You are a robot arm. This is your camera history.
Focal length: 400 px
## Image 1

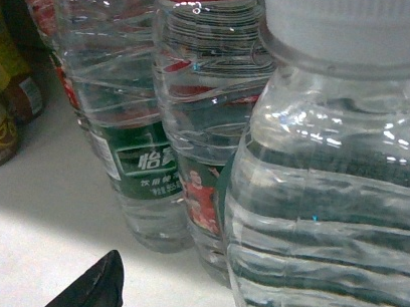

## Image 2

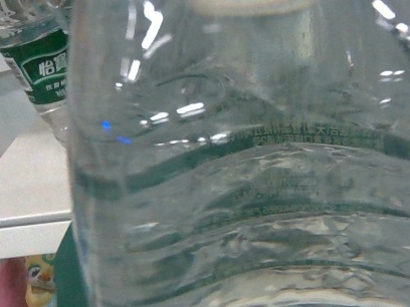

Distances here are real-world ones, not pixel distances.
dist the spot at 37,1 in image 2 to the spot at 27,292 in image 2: 40.6 cm.
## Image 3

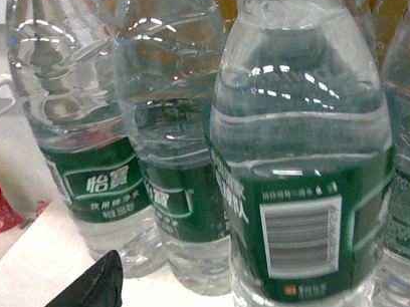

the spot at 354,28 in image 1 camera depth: 5.5 cm.
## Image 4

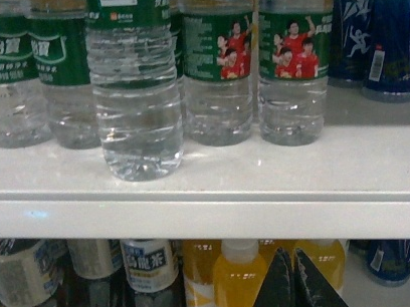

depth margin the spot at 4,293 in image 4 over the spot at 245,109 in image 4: 9.4 cm.
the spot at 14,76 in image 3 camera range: 21.0 cm.
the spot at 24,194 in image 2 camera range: 39.0 cm.
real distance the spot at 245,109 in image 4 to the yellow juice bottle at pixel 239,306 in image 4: 21.6 cm.
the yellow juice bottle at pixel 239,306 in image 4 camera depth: 42.9 cm.
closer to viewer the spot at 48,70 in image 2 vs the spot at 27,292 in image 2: The spot at 48,70 in image 2.
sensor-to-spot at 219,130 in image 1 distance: 17.4 cm.
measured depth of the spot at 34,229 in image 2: 35.6 cm.
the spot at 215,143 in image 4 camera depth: 37.8 cm.
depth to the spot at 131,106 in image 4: 29.9 cm.
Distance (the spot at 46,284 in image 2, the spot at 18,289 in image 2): 3.7 cm.
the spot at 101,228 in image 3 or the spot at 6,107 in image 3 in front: The spot at 101,228 in image 3.
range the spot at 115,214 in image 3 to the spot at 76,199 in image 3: 2.4 cm.
